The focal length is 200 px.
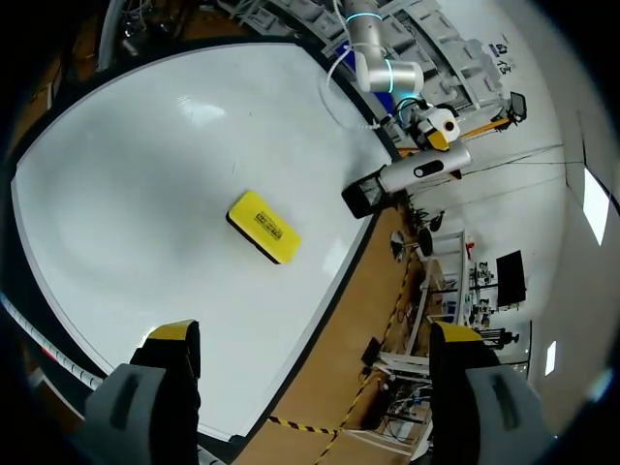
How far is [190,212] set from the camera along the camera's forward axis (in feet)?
0.752

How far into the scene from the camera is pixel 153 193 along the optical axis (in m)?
0.197

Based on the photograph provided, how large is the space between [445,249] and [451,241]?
0.175 metres

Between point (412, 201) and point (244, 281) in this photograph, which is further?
point (412, 201)

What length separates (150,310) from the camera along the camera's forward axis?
17.1 cm

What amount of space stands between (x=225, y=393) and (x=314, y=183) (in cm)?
38.8

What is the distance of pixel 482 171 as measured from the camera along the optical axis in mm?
1797

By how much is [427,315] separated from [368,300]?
59.02 inches

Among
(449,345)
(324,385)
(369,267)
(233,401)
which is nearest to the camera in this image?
(449,345)

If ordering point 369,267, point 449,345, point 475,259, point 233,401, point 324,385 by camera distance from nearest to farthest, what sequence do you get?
1. point 449,345
2. point 233,401
3. point 324,385
4. point 369,267
5. point 475,259

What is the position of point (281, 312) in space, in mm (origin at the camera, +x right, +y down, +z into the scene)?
(-50, 112, 287)

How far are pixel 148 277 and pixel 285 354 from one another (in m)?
0.220

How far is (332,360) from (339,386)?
265 millimetres

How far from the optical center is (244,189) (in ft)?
0.946

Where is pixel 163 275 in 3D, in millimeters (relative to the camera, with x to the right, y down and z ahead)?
(-182, 46, 192)

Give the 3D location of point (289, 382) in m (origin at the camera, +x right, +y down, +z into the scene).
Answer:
(-0.042, 0.234, 0.268)

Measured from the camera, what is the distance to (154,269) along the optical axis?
185 millimetres

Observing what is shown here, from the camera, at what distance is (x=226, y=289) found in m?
0.242

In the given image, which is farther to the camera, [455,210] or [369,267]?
[455,210]

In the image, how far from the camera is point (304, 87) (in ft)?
1.439

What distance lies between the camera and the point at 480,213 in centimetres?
217.7

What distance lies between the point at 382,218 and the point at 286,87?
190.5 centimetres

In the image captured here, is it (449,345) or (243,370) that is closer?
(449,345)
